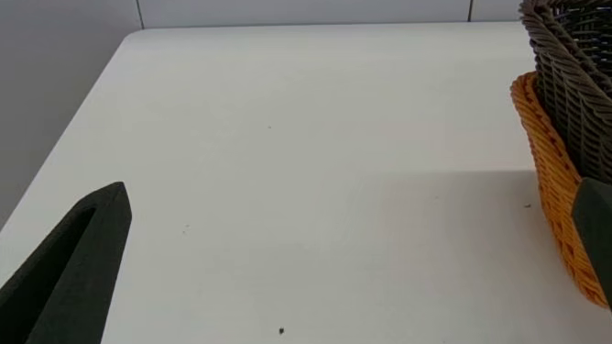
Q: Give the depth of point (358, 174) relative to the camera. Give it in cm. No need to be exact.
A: 48 centimeters
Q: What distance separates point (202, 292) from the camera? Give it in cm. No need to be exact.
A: 39 centimeters
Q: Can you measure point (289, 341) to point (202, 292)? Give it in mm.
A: 71 millimeters
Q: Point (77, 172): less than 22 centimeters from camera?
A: no
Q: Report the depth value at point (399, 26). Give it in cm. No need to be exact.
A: 71 centimeters
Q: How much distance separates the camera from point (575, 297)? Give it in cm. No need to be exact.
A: 37 centimeters
